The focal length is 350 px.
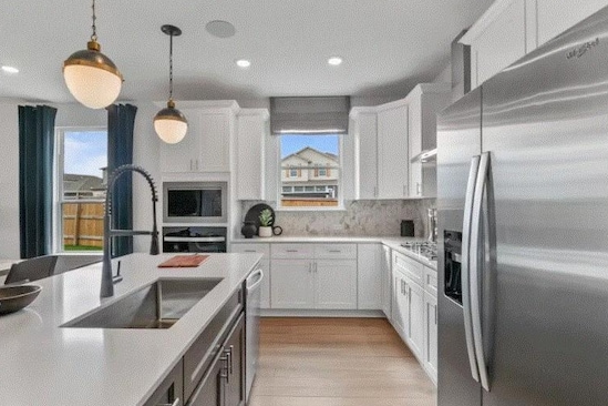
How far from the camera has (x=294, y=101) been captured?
4607 millimetres

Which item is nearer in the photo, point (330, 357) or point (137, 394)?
point (137, 394)

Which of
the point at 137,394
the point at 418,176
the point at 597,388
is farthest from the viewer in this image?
the point at 418,176

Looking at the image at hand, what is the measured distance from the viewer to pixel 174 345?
0.94 m

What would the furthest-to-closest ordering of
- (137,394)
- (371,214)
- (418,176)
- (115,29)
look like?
1. (371,214)
2. (418,176)
3. (115,29)
4. (137,394)

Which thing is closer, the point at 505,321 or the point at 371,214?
the point at 505,321

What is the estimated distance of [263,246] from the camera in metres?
4.08

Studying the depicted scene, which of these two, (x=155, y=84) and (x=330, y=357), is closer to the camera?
(x=330, y=357)

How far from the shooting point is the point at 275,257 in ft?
13.3

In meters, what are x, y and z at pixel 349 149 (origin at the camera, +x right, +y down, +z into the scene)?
(0.61, -0.72, 4.72)

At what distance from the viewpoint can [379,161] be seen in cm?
419

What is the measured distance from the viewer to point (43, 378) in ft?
2.44

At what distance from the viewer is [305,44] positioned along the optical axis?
3129 mm

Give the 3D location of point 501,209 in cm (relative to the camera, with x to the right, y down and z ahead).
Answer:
(66, 2, 117)

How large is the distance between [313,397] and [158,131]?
239 centimetres

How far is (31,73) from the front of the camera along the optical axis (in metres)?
3.69

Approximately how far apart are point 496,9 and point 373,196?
2521 mm

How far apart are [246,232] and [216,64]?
192 centimetres

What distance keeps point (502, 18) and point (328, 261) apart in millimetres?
2810

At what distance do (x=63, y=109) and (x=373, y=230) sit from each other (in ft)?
14.8

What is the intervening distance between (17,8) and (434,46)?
335cm

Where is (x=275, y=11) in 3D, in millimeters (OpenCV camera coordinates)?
(-218, -1418, 2621)

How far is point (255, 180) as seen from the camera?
433 centimetres
